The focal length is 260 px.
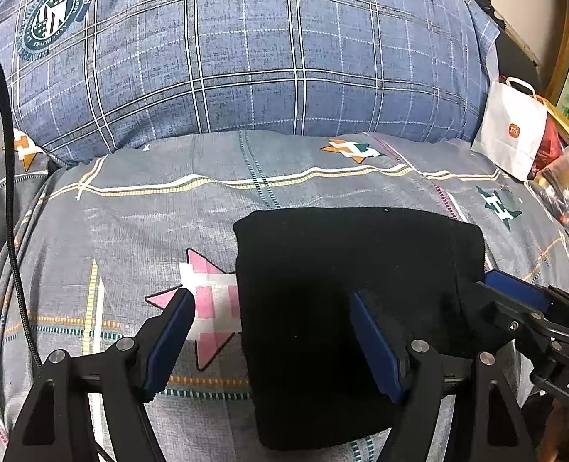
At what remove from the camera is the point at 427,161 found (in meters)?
0.379

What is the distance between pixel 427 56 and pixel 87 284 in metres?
0.666

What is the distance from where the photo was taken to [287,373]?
0.125 meters

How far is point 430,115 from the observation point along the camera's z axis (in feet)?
1.515

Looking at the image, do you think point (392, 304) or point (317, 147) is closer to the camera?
point (392, 304)

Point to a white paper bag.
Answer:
(511, 131)

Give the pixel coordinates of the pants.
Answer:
(349,301)

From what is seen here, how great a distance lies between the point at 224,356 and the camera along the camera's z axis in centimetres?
15.2

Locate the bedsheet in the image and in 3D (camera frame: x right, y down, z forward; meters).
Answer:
(117, 226), at (-0.163, -0.004, 0.212)

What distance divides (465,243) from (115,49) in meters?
0.482

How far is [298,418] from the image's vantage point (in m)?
0.112

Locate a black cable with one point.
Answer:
(9,161)

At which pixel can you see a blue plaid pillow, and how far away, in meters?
(241,56), 0.313 meters

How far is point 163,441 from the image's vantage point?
0.349 ft

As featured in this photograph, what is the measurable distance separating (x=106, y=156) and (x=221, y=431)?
39.6cm

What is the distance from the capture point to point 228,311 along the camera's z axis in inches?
6.81

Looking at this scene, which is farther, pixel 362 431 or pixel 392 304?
pixel 392 304

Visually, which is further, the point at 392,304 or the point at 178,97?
the point at 178,97

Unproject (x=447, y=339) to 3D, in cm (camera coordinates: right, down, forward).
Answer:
(11.5, 7.5, 14.1)

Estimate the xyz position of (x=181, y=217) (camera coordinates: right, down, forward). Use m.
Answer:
(-0.097, -0.013, 0.229)

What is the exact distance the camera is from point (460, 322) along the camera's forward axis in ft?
0.489

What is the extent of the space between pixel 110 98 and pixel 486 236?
1.842 ft
